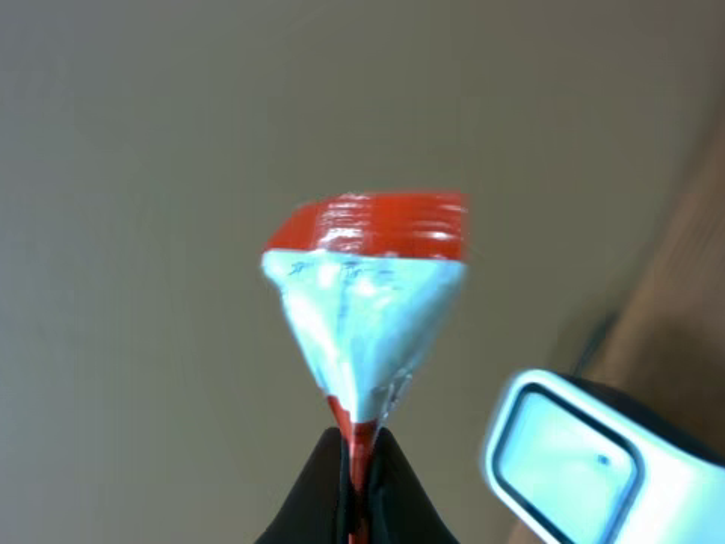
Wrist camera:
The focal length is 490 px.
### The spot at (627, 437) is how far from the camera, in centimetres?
Approximately 24.7 cm.

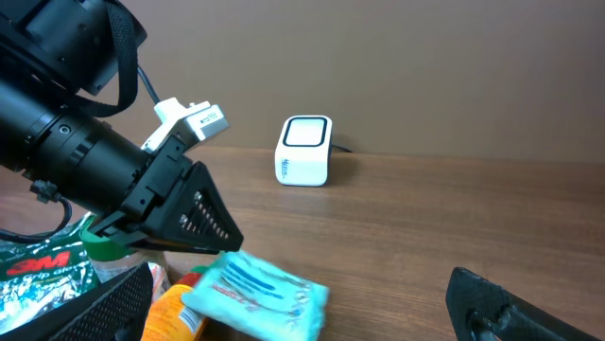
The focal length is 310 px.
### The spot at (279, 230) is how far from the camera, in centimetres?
Approximately 42.0 cm.

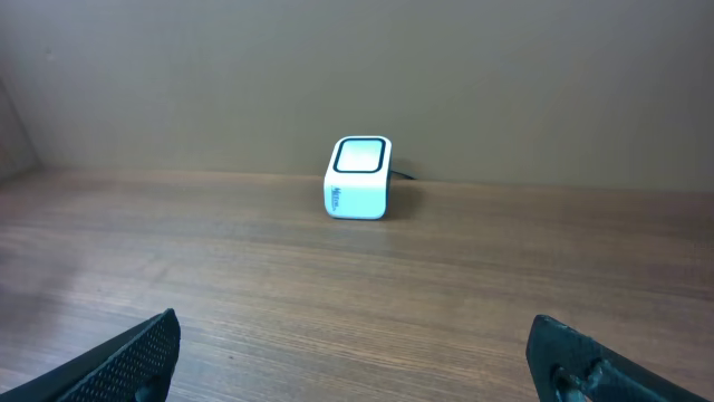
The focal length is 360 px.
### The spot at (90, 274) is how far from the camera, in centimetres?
Approximately 45.0 cm.

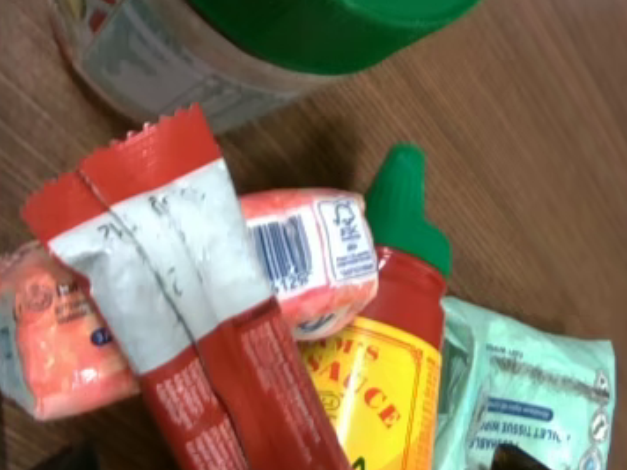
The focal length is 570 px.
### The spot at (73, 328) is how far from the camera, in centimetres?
Approximately 8.2 cm.

